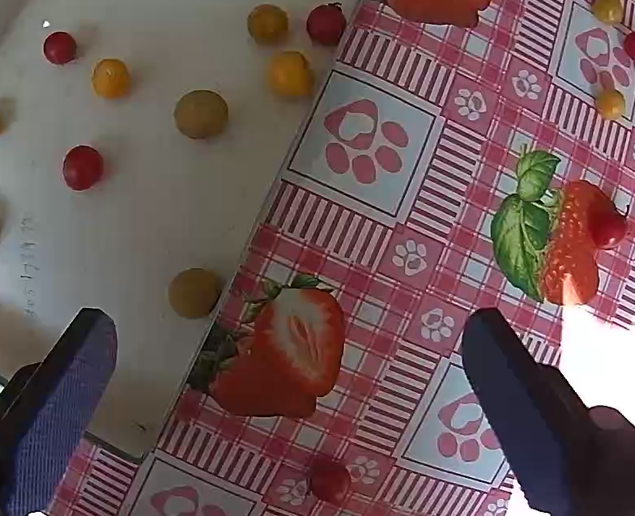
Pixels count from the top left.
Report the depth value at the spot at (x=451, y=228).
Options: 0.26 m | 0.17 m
0.26 m
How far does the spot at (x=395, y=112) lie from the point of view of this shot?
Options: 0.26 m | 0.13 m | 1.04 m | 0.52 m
0.26 m
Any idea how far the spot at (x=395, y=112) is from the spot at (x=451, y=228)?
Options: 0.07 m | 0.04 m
0.07 m
